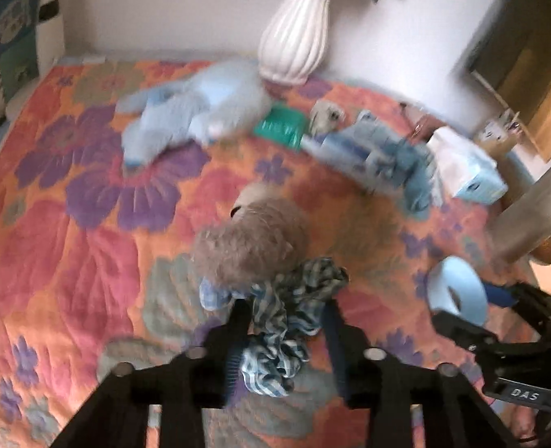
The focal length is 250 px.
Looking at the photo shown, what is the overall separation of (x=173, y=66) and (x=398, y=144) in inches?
11.18

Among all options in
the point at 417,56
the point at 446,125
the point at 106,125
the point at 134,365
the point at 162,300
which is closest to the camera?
the point at 134,365

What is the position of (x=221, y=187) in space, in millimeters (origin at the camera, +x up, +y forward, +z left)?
(26, 171, 38)

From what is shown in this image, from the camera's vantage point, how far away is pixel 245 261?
0.112 meters

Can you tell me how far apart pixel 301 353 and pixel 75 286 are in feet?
0.428

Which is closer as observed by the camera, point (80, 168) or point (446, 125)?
point (80, 168)

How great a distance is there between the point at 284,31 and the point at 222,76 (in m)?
0.142

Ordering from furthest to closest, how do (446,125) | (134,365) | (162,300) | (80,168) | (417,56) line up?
(417,56), (446,125), (80,168), (162,300), (134,365)

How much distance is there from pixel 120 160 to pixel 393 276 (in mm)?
223

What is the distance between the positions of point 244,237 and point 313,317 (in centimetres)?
5.4

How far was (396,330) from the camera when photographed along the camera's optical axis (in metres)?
0.142

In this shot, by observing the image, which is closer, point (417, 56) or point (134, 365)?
point (134, 365)

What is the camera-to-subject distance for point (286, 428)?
9.5cm

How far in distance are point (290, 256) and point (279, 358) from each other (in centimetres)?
5.1

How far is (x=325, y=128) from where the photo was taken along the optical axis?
0.212 meters

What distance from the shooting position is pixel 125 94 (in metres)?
0.209

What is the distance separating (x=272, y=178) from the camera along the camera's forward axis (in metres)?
0.189

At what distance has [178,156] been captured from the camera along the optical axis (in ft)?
0.582

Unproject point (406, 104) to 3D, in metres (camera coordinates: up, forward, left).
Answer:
(0.216, 0.362, -0.226)

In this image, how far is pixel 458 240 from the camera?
221 millimetres

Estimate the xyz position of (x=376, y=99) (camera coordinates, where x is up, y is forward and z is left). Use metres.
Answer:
(0.212, 0.361, -0.168)

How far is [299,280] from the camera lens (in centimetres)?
12.8

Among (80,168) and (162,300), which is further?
(80,168)
